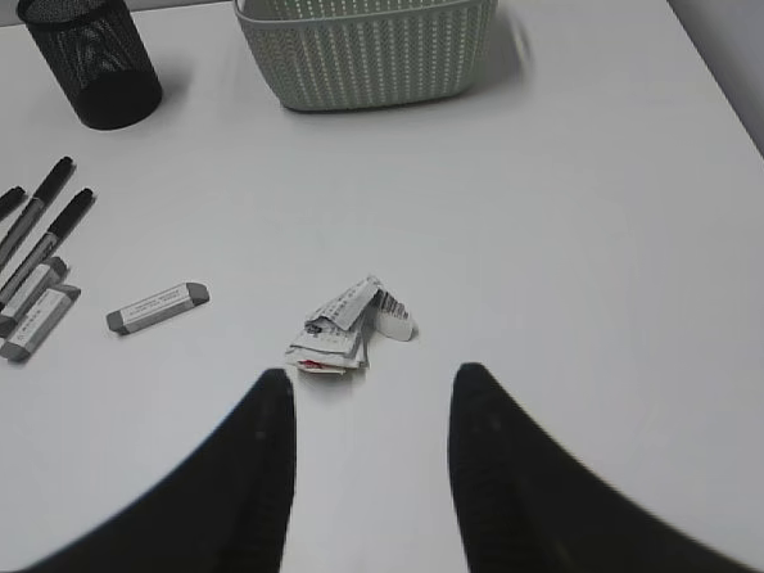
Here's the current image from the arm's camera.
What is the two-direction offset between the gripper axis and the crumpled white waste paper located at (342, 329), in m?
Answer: 0.01 meters left; 0.10 meters down.
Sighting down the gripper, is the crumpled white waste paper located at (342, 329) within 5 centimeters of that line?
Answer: no
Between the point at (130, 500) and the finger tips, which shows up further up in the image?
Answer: The finger tips.
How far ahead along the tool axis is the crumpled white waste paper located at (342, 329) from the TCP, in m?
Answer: 0.21 meters forward.
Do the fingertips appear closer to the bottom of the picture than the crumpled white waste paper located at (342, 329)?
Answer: Yes.
